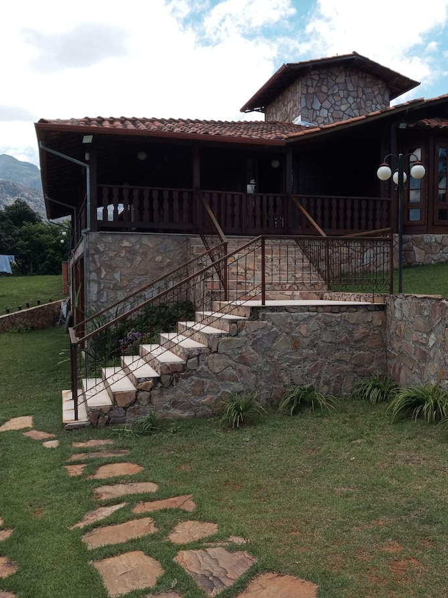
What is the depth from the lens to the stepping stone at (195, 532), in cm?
333.4
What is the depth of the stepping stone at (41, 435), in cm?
545.7
